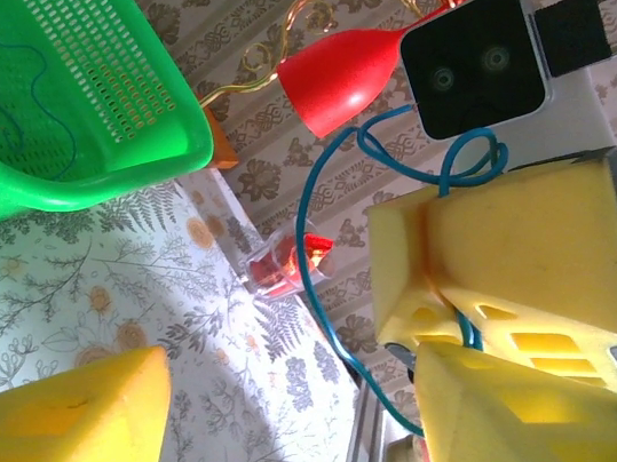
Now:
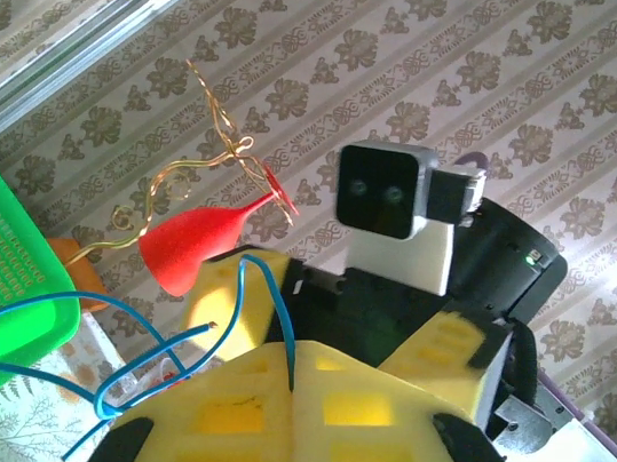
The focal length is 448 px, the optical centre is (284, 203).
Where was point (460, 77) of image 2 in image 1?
out of view
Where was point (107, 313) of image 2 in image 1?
[233, 175]
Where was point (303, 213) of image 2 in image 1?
hidden
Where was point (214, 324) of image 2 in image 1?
moved
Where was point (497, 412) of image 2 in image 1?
out of view
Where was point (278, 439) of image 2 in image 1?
on the gripper
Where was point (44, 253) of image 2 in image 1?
[174, 77]
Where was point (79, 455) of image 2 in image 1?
[214, 298]
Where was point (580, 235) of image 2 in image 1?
out of view
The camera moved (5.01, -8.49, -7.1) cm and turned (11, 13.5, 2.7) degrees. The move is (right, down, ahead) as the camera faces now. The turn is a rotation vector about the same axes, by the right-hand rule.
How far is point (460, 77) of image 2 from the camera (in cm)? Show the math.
Same point in image 1: out of view, so can't triangulate
Depth by eye ≈ 69.9 cm
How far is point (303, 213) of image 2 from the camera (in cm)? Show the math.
Same point in image 1: hidden, so can't triangulate
Depth by eye ≈ 71.1 cm
